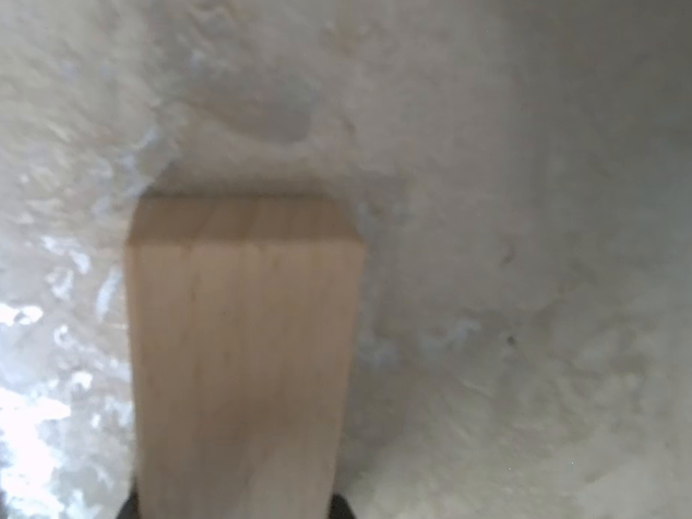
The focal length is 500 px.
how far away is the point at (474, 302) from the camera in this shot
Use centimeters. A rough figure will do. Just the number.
9
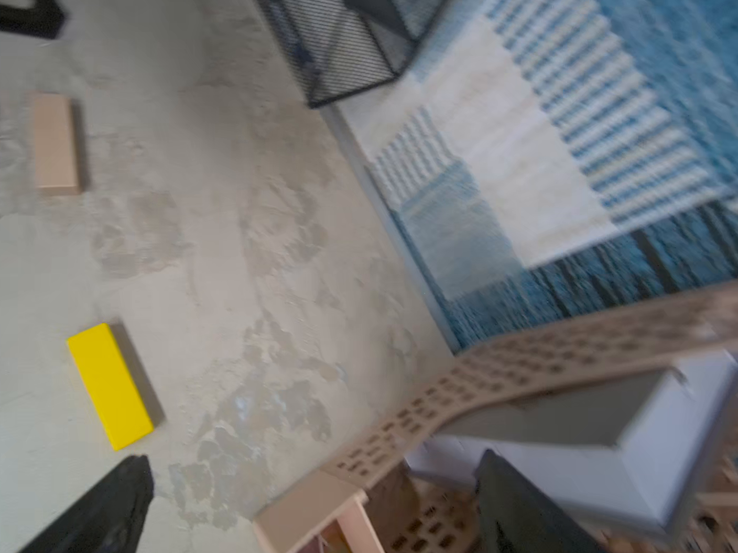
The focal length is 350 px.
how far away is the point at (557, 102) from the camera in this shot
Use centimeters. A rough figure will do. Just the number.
32
